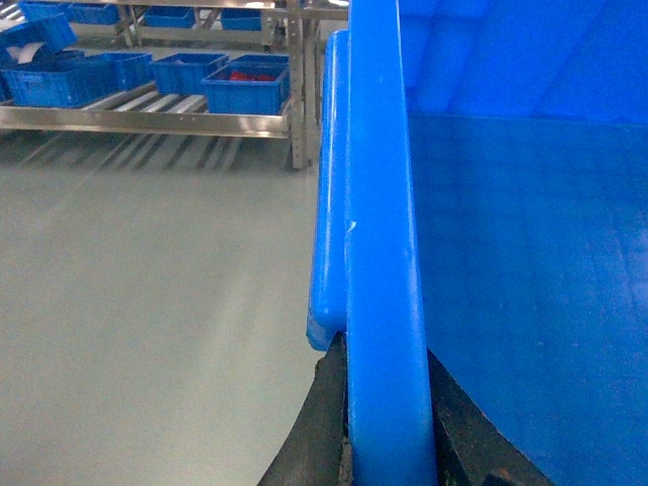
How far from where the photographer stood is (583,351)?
234 millimetres

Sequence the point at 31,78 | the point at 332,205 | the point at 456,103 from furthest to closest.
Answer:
the point at 31,78 > the point at 456,103 > the point at 332,205

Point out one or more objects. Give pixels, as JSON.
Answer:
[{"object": "steel roller shelf", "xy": [153, 115]}]

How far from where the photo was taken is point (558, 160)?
30.0cm

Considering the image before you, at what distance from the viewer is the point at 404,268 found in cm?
8.4

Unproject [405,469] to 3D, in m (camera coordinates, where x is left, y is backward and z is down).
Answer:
(-0.012, -0.067, 0.036)

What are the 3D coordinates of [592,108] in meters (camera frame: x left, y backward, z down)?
(-0.193, -0.307, -0.107)

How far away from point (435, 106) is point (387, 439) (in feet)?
0.934

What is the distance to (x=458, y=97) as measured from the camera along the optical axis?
11.84 inches

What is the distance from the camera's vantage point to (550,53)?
26.4cm

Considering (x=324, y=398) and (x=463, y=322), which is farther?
(x=463, y=322)

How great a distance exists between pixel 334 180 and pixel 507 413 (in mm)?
201

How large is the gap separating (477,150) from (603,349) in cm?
15.4

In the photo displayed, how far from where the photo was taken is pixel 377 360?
2.96 inches

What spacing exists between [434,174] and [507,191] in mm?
52

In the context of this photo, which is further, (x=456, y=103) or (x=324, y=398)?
(x=456, y=103)

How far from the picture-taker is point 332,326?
0.088 meters

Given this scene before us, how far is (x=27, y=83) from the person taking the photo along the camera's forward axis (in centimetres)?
182.9
